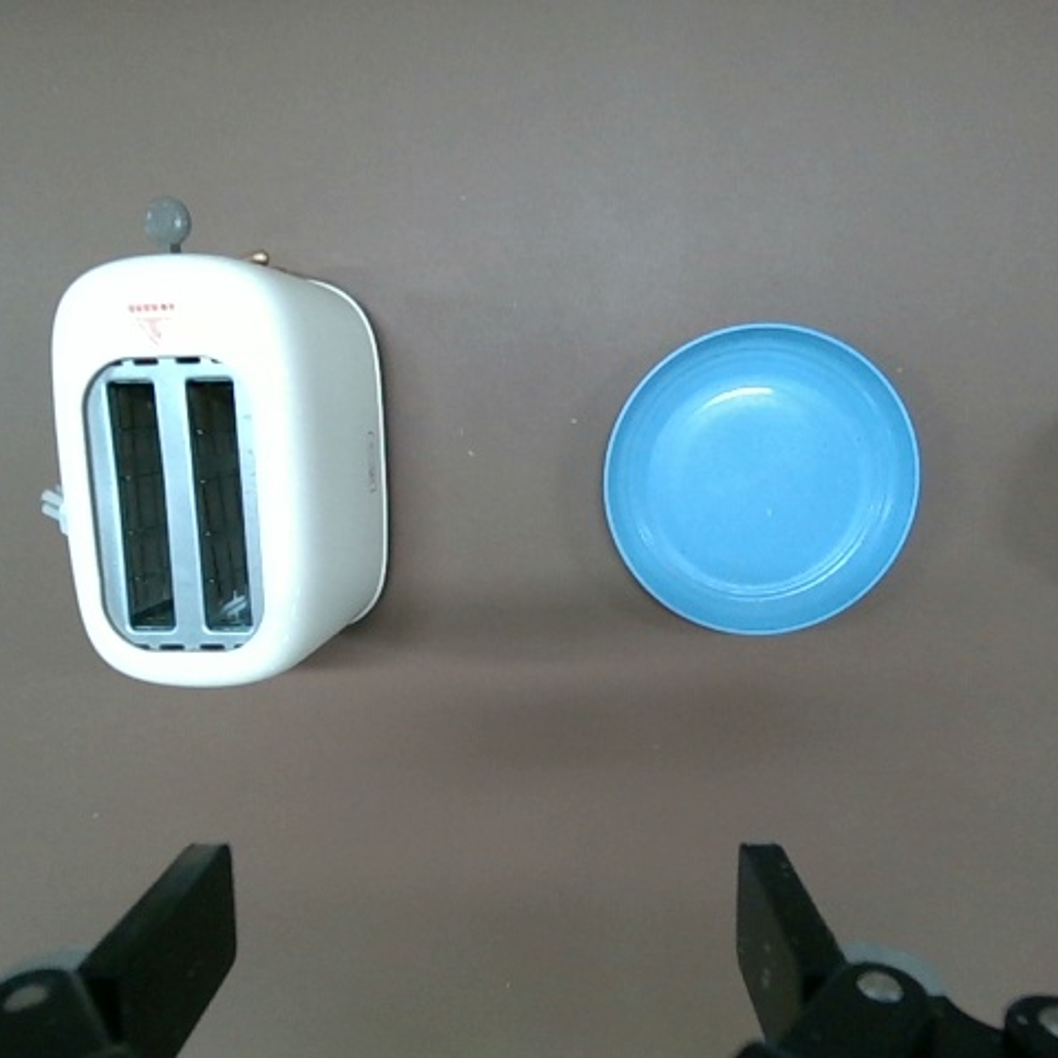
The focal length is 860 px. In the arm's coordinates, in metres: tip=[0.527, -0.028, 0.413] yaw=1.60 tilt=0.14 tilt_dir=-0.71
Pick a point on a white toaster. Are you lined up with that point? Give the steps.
White toaster: pixel (214, 380)
Spot straight below the gripper: (587, 511)
Gap right in the picture ≈ -0.177 m
Gap up in the picture ≈ 0.092 m
Picture right, in the arm's axes = (cos(yaw), sin(yaw)) = (cos(1.60), sin(1.60)) = (-0.029, 1.000)
Picture up, in the arm's axes = (-sin(yaw), cos(yaw)) = (-1.000, -0.029)
Move = gap right × picture right + gap up × picture up = -0.177 × (-0.029, 1.000) + 0.092 × (-1.000, -0.029) = (-0.087, -0.180) m
Target = tip + move = (0.527, -0.028) + (-0.087, -0.180) = (0.440, -0.208) m
Distance to move = √((-0.087)² + (-0.180)²) = 0.200 m
Lined up (within 0.02 m)? 0.200 ≥ 0.02, so no
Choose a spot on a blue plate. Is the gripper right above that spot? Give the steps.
Blue plate: pixel (763, 450)
Spot straight below the gripper: (587, 511)
Gap right in the picture ≈ 0.115 m
Gap up in the picture ≈ 0.041 m
Picture right, in the arm's axes = (cos(yaw), sin(yaw)) = (cos(1.60), sin(1.60)) = (-0.029, 1.000)
Picture up, in the arm's axes = (-sin(yaw), cos(yaw)) = (-1.000, -0.029)
Move = gap right × picture right + gap up × picture up = 0.115 × (-0.029, 1.000) + 0.041 × (-1.000, -0.029) = (-0.044, 0.114) m
Target = tip + move = (0.527, -0.028) + (-0.044, 0.114) = (0.483, 0.086) m
Distance to move = √((-0.044)² + 0.114²) = 0.122 m
Lined up (within 0.02 m)? 0.122 ≥ 0.02, so no
